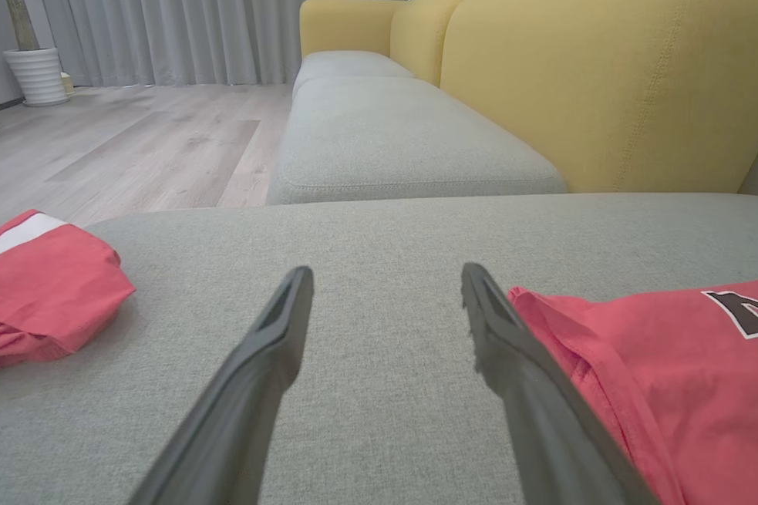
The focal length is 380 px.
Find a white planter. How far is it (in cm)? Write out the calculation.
Pixel: (38, 73)
Edge pixels: (18, 83), (61, 65)
Apparent size = √((61 - 18)² + (83 - 65)²) = 47 px
True size ≈ 30.7 cm
Distance = focal length × true size / apparent size = 380 × 30.7 / 47 = 248.2 cm
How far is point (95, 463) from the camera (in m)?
0.197
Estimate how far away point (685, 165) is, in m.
0.653
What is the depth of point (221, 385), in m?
0.068
